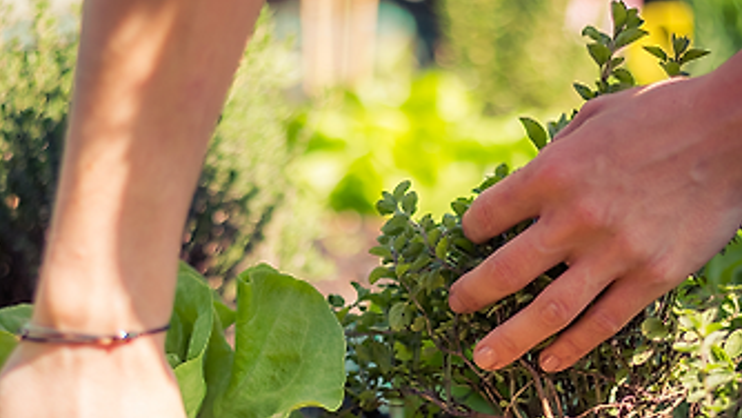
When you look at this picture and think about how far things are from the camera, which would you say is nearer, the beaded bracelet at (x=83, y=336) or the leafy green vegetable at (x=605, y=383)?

The beaded bracelet.

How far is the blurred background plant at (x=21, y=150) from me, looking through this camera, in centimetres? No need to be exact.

89 cm.

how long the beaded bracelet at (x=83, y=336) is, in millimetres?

58 mm.

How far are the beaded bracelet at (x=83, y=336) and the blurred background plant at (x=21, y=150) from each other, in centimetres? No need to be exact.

47 cm.

